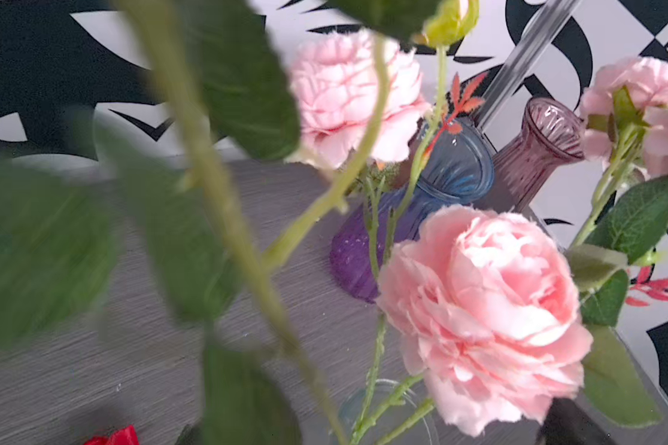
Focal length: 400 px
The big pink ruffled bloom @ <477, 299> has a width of 7 centimeters.
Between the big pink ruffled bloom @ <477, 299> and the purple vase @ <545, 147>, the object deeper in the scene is the purple vase.
